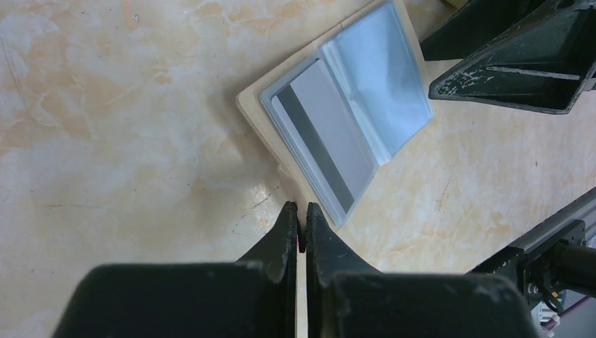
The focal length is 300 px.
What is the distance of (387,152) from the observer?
0.23 meters

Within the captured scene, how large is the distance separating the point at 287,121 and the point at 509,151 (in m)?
0.30

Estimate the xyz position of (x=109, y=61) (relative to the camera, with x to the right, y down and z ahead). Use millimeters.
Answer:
(-89, -49, 138)

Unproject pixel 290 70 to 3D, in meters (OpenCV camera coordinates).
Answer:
(-0.007, -0.057, 0.175)

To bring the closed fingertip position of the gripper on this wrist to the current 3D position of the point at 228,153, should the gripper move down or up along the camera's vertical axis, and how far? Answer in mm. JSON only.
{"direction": "up", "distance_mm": 28}

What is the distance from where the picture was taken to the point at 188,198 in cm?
16.2

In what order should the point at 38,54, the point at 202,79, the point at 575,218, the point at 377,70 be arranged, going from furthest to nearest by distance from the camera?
the point at 575,218, the point at 377,70, the point at 202,79, the point at 38,54

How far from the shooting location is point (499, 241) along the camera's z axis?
1.153ft

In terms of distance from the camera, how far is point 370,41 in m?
0.21

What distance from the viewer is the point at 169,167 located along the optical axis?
0.511 ft

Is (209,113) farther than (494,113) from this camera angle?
No

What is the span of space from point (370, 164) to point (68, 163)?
0.567ft

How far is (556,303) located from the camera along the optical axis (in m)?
0.42

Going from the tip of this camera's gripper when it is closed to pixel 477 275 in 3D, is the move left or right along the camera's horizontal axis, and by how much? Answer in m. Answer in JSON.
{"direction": "right", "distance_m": 0.019}

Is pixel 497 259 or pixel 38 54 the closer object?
pixel 38 54

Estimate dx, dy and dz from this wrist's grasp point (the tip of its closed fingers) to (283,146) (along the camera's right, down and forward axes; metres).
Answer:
(-0.011, -0.032, 0.019)

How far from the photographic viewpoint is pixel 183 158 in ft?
0.52

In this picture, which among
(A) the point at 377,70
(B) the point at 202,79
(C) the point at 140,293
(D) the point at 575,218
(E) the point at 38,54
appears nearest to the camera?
(C) the point at 140,293

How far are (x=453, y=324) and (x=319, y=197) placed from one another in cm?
15.2

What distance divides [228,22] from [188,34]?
0.02m

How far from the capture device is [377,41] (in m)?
0.21

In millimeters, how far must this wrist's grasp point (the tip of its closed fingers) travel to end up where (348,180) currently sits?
59

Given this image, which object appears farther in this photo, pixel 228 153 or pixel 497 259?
pixel 497 259

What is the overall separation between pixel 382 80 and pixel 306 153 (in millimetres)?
88

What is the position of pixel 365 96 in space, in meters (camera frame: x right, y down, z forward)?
(0.043, -0.050, 0.209)

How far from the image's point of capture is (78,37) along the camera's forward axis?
0.13m

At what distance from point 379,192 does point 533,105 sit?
0.12m
